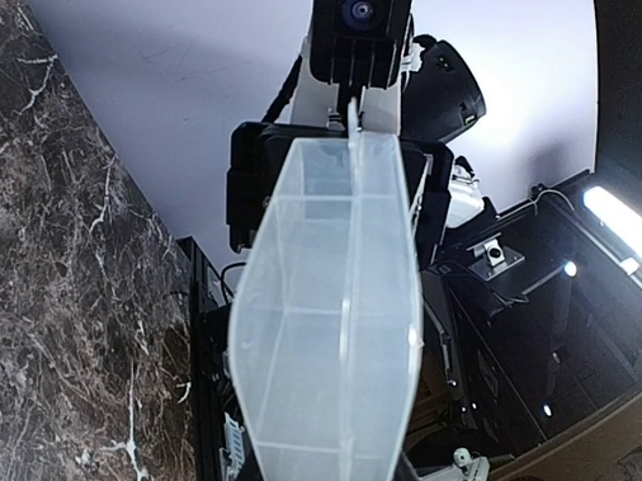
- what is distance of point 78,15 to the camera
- Roughly 530 millimeters.
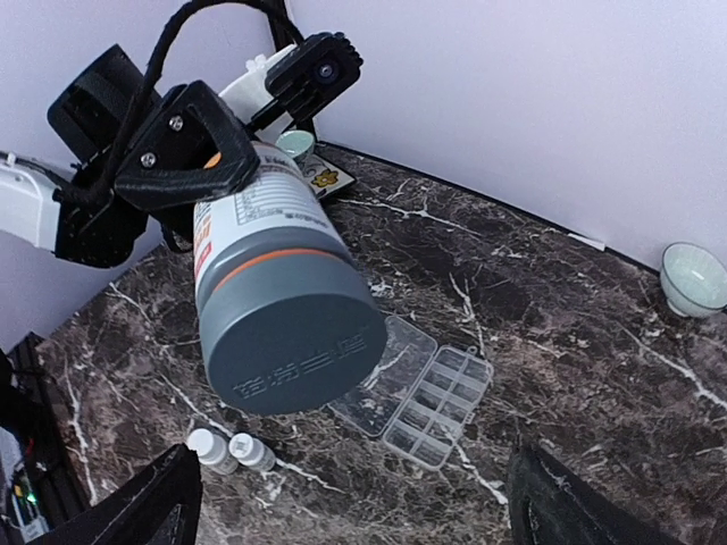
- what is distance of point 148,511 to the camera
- Roughly 66 millimeters.
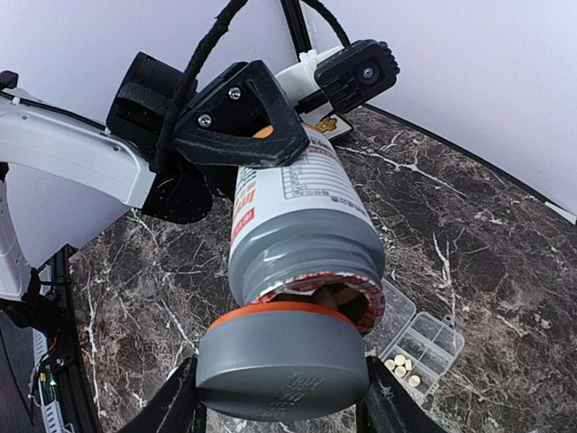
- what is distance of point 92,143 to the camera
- Roughly 230 millimeters.
